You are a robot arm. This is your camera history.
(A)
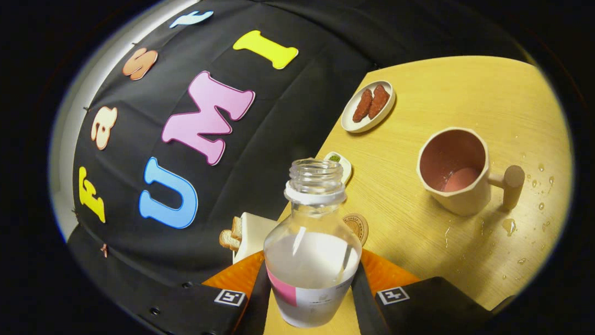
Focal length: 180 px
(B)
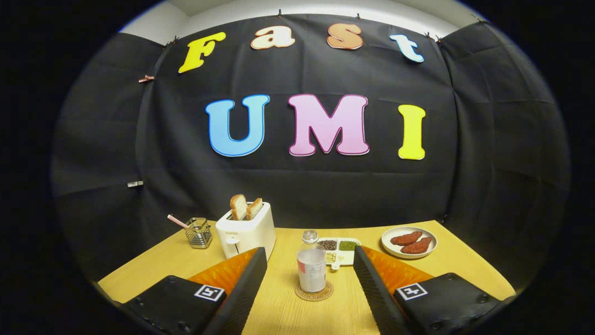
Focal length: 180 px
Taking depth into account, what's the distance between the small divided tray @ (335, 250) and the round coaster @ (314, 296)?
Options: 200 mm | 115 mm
200 mm

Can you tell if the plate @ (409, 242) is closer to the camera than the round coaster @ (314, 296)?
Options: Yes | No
No

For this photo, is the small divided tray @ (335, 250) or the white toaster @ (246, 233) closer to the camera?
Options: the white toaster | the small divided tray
the white toaster

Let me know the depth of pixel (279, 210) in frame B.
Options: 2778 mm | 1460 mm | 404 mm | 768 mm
768 mm

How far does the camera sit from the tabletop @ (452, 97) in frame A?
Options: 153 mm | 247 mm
247 mm

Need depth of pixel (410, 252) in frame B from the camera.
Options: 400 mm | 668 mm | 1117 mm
400 mm

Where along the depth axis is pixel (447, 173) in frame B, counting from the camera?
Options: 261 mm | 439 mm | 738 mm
738 mm

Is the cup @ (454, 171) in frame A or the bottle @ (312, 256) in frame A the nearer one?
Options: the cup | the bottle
the bottle

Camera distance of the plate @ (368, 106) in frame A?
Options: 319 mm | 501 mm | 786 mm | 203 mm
501 mm

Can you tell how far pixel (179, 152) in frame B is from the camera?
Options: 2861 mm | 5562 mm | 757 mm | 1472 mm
757 mm

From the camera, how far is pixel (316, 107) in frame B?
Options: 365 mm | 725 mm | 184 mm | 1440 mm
725 mm

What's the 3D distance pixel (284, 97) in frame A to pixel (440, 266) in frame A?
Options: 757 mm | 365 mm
757 mm

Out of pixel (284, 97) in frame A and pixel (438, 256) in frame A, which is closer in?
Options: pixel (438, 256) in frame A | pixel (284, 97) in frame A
pixel (438, 256) in frame A

